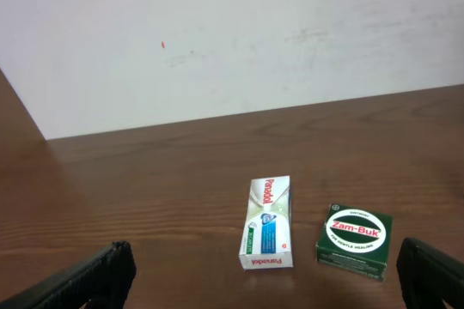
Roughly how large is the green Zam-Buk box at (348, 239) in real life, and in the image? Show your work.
Real size ≈ 6.2 cm
Edges: (320, 233), (388, 248)
Size in the image = sqrt((388 - 320)^2 + (248 - 233)^2) = 70 px
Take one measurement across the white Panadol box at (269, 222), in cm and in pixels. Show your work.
Real size ≈ 4.7 cm
Edges: (245, 223), (289, 222)
Size in the image = sqrt((289 - 245)^2 + (223 - 222)^2) = 44 px
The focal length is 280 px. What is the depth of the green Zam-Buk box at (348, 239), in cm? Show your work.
Depth = focal length * real size / size in the image = 280 * 6.2 / 70 = 24.8 cm
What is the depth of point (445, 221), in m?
0.295
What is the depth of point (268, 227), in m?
0.284
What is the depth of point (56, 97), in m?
0.604
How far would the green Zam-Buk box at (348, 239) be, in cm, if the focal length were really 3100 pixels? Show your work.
Depth = focal length * real size / size in the image = 3100 * 6.2 / 70 = 274.6 cm
